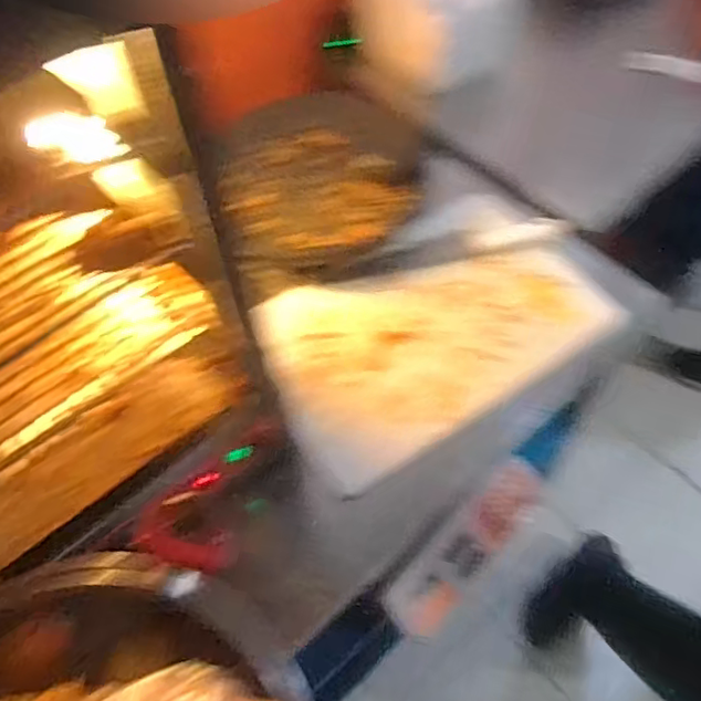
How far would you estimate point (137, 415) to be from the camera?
0.702 m

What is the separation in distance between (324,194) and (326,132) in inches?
5.03

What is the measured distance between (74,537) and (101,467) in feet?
0.260

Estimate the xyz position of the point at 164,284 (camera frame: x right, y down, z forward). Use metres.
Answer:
(-0.219, -0.077, 0.764)

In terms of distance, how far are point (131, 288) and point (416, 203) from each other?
1.457 feet

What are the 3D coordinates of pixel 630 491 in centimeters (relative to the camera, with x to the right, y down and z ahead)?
(77.9, 39.2, 180.2)

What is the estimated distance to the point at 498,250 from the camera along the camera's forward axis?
0.938 metres

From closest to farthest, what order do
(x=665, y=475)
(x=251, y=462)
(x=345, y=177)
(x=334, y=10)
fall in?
(x=251, y=462), (x=345, y=177), (x=334, y=10), (x=665, y=475)

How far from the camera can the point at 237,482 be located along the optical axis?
0.746 m

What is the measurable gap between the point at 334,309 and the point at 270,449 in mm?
231

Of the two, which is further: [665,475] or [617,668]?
[665,475]

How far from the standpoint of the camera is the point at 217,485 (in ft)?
2.398

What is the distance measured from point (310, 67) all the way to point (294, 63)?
0.161 feet

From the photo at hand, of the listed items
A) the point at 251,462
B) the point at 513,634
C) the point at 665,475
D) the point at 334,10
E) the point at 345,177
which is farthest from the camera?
the point at 665,475

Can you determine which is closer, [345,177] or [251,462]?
[251,462]

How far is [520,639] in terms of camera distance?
1.545 m

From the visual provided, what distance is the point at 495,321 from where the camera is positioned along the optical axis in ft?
2.894

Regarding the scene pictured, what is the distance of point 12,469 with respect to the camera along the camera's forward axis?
2.150ft

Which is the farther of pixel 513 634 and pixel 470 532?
pixel 513 634

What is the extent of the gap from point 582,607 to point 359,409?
3.196 feet

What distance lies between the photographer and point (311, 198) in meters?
0.959

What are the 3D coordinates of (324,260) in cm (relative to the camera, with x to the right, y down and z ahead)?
(-3.7, -12.8, 92.3)

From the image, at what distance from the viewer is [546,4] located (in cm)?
149.0
